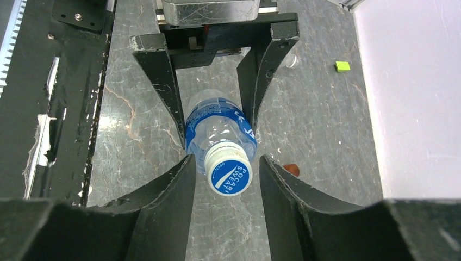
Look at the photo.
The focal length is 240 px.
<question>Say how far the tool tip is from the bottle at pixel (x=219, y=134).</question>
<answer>Something like 1.4 in.</answer>
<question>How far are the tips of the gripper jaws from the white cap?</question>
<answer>About 0.2 in.</answer>
